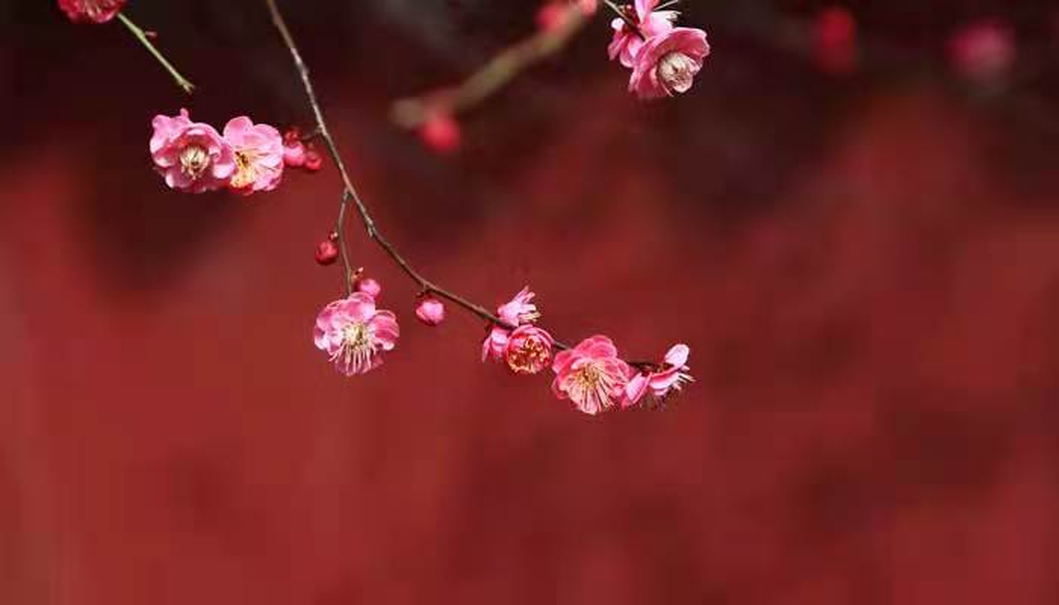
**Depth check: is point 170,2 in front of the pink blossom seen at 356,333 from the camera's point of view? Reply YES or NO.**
NO

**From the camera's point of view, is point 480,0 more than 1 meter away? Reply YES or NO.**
NO

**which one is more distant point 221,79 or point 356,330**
Point 221,79 is further away.

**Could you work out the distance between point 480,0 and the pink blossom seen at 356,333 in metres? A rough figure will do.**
They're about 0.20 meters apart.

